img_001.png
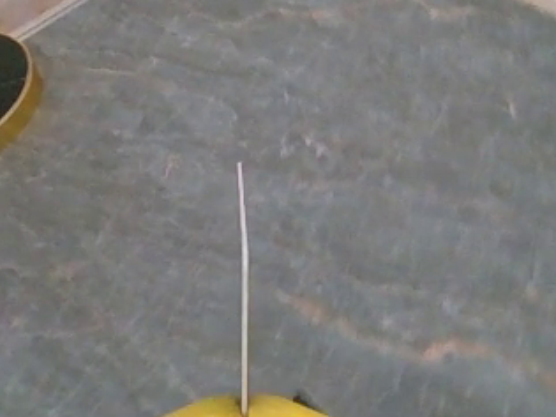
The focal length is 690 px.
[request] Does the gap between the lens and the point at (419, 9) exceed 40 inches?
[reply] no
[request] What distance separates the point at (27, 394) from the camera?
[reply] 16.1 inches
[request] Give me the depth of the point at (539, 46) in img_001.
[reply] 20.4 inches
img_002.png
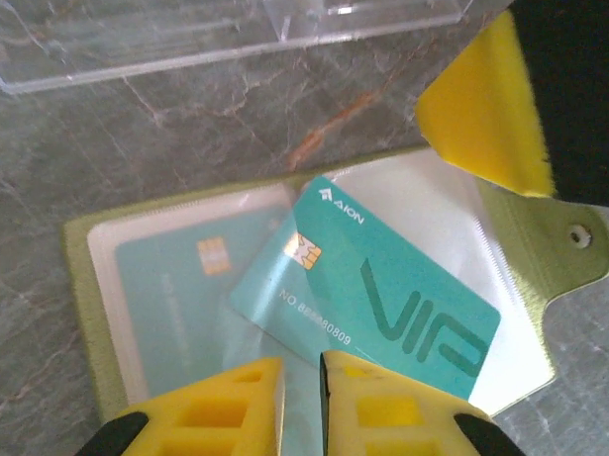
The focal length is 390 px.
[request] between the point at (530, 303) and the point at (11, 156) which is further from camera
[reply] the point at (530, 303)
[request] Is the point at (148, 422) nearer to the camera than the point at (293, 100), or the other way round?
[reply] the point at (148, 422)
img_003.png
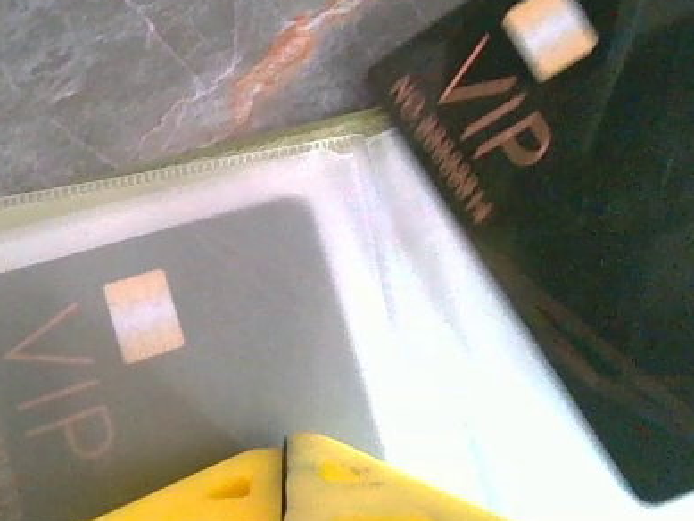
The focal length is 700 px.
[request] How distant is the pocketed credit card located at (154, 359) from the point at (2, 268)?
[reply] 0.9 inches
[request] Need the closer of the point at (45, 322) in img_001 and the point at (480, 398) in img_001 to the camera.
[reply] the point at (480, 398) in img_001
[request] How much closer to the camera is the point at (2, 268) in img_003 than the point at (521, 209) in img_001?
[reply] 13.8 inches
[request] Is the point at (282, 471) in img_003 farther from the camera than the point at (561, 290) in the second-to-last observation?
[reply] no
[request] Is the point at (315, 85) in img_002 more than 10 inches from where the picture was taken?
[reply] no
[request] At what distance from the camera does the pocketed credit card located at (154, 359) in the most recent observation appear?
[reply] 3.7 inches
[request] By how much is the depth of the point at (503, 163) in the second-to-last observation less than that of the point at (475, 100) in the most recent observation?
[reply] 1.2 inches
